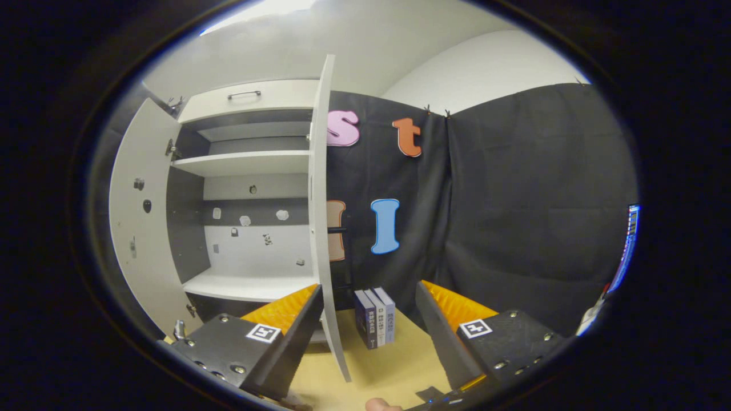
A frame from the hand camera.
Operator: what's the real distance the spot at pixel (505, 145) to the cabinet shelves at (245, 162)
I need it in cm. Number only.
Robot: 109
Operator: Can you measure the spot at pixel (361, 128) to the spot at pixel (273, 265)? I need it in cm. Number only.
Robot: 85
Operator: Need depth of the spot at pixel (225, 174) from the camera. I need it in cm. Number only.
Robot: 54
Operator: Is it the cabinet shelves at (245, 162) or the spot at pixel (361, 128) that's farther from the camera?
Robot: spot at pixel (361, 128)
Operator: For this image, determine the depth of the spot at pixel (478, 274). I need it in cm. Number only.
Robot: 74
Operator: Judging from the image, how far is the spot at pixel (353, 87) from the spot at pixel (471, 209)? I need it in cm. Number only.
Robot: 219
